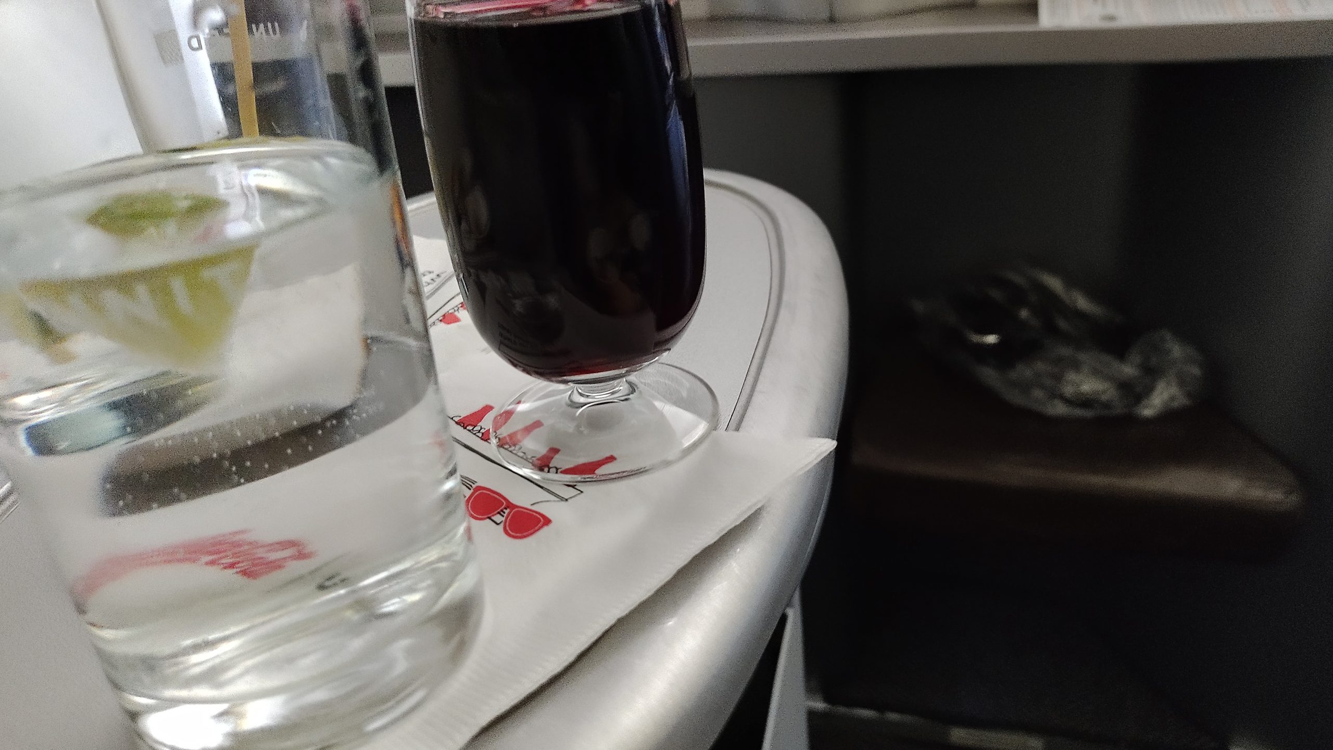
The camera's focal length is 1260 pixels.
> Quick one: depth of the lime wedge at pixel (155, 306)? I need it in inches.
9.0 inches.
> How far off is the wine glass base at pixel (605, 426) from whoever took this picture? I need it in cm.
36.3 centimeters.
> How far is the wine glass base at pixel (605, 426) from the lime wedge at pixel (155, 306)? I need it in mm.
156 millimeters.
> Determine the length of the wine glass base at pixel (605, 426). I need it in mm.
65 millimeters.
